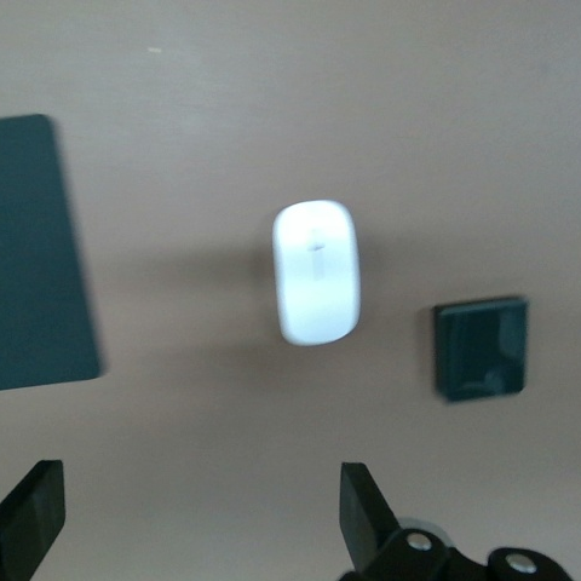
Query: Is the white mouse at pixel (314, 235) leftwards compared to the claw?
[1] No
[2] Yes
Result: 1
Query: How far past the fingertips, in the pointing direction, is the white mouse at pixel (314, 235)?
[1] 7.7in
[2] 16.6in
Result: 1
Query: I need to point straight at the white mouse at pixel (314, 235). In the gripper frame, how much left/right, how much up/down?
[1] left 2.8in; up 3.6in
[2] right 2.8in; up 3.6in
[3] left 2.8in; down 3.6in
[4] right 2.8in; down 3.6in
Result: 2
